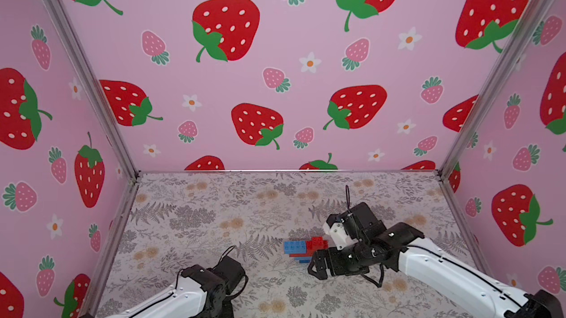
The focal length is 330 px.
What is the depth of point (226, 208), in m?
1.13
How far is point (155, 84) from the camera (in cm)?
99.4
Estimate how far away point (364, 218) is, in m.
0.66
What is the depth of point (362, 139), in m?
1.16
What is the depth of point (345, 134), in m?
1.15
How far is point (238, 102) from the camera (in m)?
1.06
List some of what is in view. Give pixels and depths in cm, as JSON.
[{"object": "red 2x4 brick", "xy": [318, 244], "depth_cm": 92.4}]
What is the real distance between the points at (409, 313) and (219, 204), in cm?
67.8
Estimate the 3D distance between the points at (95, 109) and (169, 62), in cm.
28.3
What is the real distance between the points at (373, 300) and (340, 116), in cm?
59.0
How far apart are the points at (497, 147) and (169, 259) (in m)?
1.07
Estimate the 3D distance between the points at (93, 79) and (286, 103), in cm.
57.6
